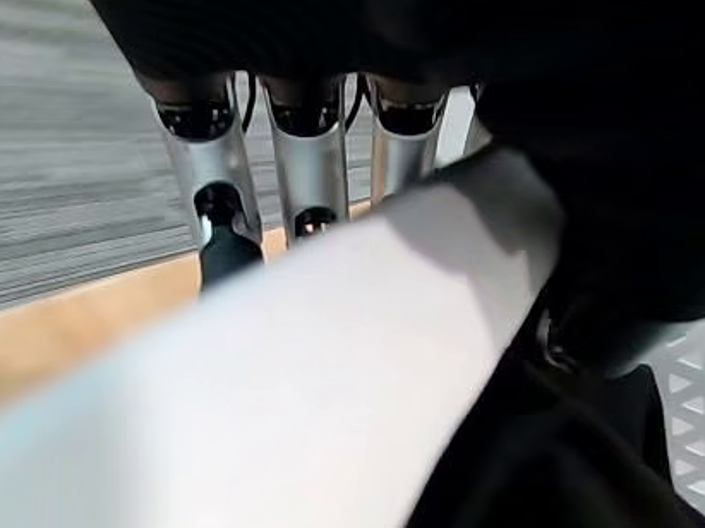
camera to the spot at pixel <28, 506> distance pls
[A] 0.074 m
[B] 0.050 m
B
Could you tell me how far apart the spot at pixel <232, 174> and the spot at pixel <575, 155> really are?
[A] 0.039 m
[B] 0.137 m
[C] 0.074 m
C
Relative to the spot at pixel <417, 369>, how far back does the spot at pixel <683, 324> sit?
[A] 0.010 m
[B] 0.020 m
B
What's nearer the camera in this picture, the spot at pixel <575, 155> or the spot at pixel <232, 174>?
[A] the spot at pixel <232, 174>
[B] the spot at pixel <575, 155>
B
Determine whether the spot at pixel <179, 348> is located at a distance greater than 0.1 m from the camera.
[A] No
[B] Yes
A
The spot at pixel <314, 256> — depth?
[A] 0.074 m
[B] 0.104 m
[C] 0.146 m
A
